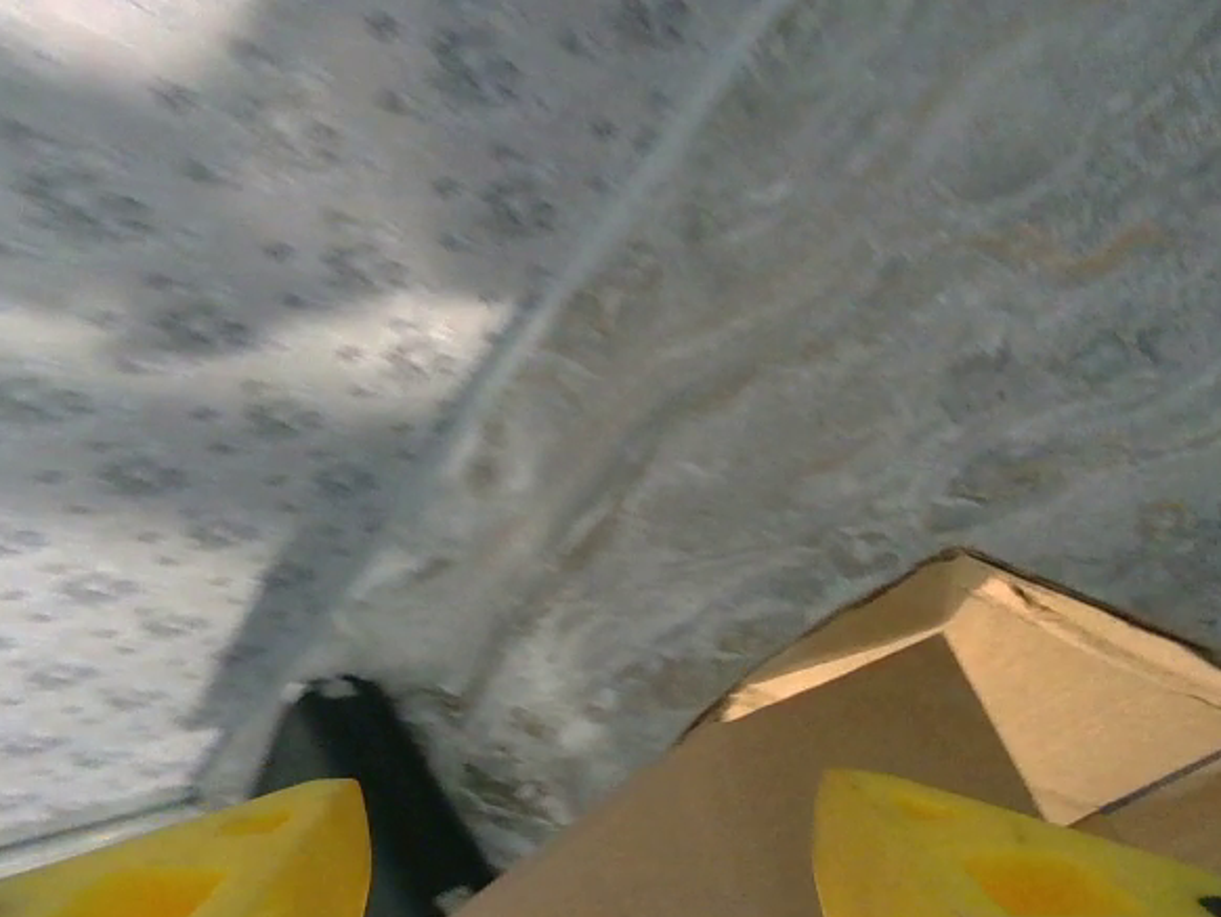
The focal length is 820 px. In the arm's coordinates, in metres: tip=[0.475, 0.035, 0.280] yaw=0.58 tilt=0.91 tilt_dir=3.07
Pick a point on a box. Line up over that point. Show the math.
Box: at (964, 714)
Where the gripper would land: (922, 705)
Offset right in the image: about 0.005 m
Offset up in the image: about -0.001 m
Image right, in the arm's axes = (cos(yaw), sin(yaw)) = (cos(0.58), sin(0.58)) = (0.836, 0.548)
Image up, in the arm's axes = (-sin(yaw), cos(yaw)) = (-0.548, 0.836)
Move = offset right * image right + offset up * image up = 0.005 * (0.836, 0.548) + (-0.001) * (-0.548, 0.836) = (0.005, 0.002) m
Goal = tip + move = (0.475, 0.035) + (0.005, 0.002) = (0.480, 0.037) m
Distance to move = sqrt(0.005^2 + 0.002^2) = 0.005 m
Lined up already (within 0.02 m)? 0.005 < 0.02, so yes
